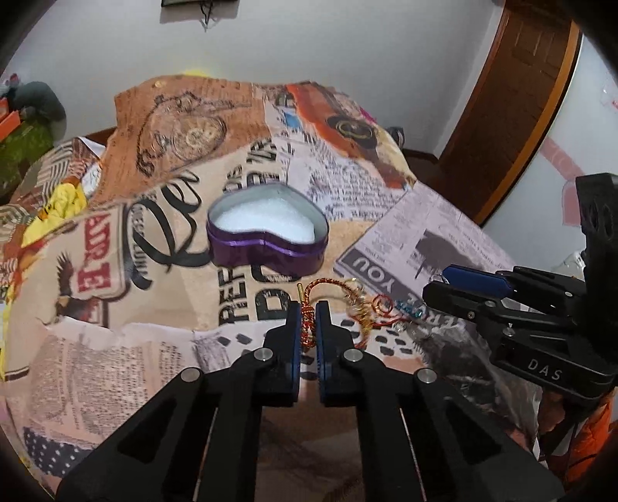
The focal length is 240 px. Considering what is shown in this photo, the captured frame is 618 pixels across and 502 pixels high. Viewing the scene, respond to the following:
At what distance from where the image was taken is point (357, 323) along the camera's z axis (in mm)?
166

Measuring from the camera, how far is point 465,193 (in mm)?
1696

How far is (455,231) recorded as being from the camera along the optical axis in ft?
0.933

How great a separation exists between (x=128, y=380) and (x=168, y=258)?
0.125 metres

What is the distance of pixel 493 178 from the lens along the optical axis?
4.595ft

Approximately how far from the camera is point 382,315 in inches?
7.09

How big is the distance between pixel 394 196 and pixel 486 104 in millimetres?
1948

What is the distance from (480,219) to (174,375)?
1391mm

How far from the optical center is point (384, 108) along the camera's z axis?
4.820 ft

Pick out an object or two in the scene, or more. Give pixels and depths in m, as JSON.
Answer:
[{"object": "heart-shaped tin", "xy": [267, 239], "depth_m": 0.174}]

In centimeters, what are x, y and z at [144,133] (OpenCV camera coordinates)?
(-36.0, -25.1, 37.8)

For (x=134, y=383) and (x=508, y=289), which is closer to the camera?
(x=134, y=383)

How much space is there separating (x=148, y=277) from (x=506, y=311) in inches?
10.61

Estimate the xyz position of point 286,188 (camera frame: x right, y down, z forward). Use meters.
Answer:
(-0.024, -0.061, 0.234)

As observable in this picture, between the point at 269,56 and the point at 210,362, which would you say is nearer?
the point at 210,362

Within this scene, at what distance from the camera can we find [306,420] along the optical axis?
0.334 feet

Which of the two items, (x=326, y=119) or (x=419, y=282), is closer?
(x=419, y=282)

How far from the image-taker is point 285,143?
1.236 ft
